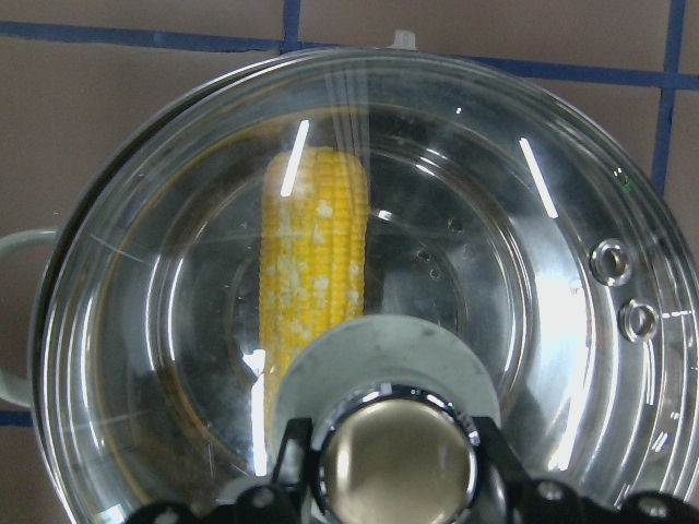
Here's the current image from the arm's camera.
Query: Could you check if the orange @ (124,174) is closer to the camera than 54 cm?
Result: No orange in view, so I can't say.
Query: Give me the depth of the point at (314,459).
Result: Approx. 13.0 cm
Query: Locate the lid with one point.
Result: (524,274)
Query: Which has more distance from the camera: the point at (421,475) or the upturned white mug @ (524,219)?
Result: I can't spot any upturned white mug.
